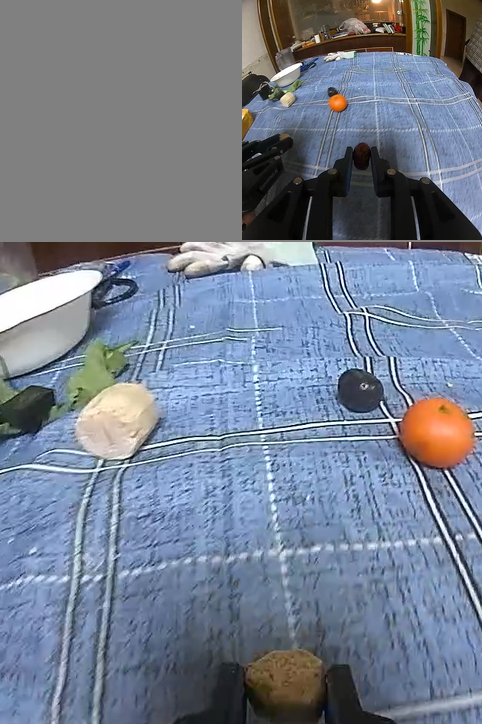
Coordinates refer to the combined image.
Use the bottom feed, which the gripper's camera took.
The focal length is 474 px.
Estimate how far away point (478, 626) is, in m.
0.150
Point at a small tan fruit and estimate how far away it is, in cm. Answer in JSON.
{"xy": [284, 689], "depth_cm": 11.0}
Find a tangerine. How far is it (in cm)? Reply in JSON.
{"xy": [438, 432], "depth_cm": 18.9}
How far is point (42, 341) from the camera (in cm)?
28.4
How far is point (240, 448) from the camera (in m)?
0.217
